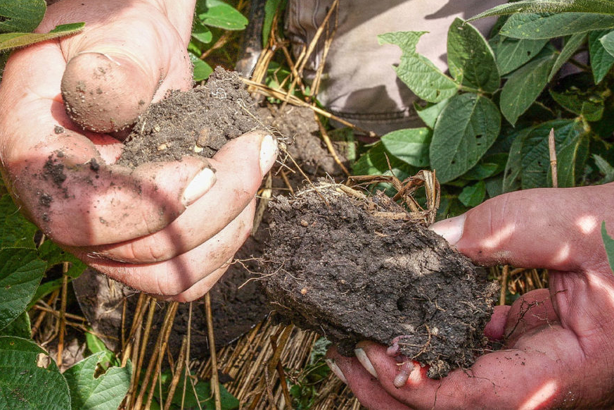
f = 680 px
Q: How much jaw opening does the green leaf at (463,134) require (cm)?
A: 3.3
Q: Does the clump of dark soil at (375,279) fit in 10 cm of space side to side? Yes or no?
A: yes
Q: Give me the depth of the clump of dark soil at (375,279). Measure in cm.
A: 29.0
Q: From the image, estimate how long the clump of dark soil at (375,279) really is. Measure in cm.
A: 10.2
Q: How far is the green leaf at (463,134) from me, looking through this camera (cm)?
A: 38.5
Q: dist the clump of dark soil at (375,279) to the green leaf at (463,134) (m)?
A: 0.130
